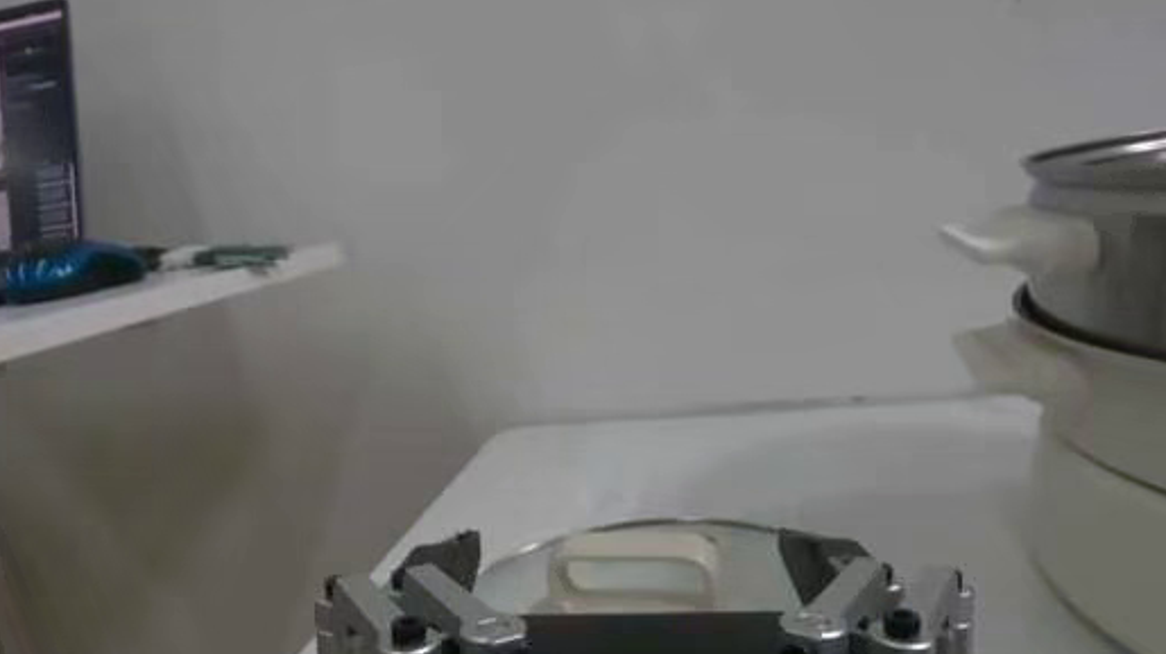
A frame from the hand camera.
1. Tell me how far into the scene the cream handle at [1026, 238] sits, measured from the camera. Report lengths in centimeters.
31.2
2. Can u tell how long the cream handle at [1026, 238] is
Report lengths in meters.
0.063
